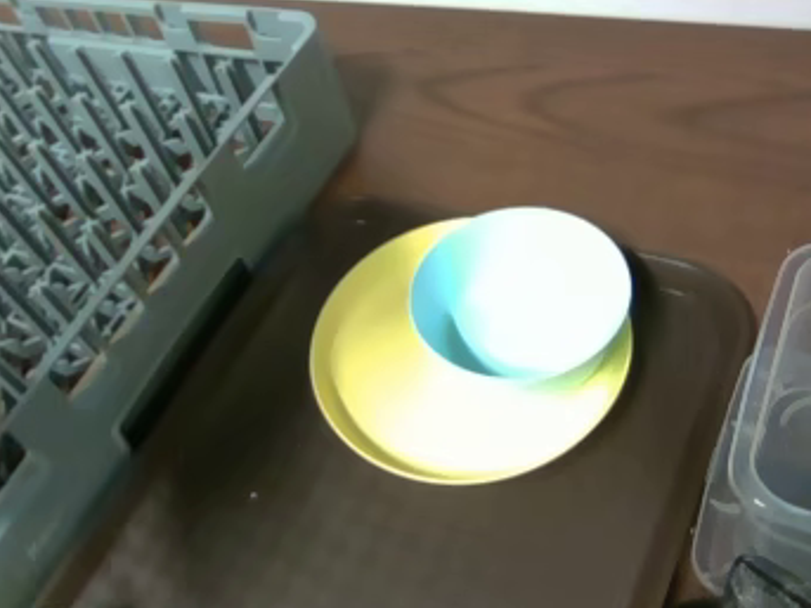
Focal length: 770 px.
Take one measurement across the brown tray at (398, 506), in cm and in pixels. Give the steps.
Real span: about 30.5 cm
Endpoints: (154, 429), (664, 590)
Apparent span = sqrt((664 - 154)^2 + (590 - 429)^2) = 535 px
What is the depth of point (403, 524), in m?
0.412
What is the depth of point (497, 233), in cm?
45.5
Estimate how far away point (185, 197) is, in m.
0.475
